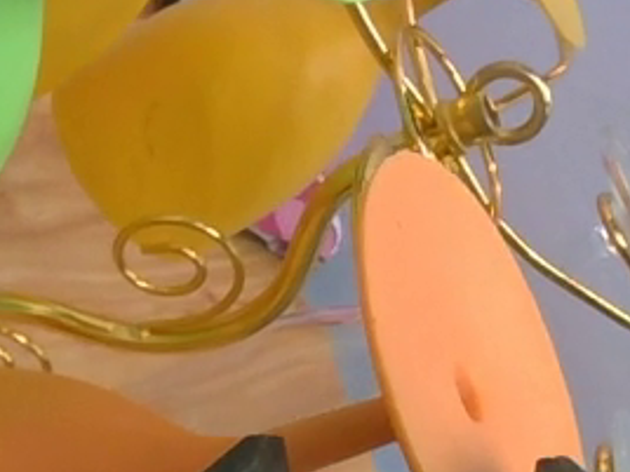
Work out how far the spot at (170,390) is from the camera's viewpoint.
The spot at (170,390) sits about 0.660 meters away.
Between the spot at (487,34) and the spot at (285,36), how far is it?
I get 0.552 meters.
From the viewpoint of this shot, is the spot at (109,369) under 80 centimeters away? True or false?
true
